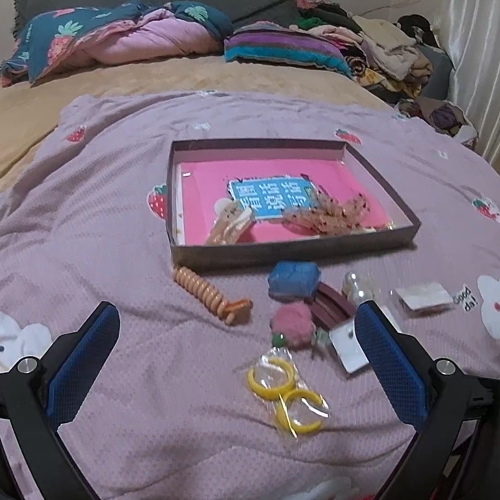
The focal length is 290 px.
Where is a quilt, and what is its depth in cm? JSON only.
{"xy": [94, 218], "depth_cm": 33.3}
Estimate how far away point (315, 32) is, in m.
1.456
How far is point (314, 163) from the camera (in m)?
0.478
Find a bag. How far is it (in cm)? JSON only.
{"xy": [285, 390], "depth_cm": 19.3}
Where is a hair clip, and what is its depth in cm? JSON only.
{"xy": [231, 220], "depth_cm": 30.1}
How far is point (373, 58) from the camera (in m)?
1.485
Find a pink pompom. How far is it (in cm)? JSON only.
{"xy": [292, 329], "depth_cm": 22.3}
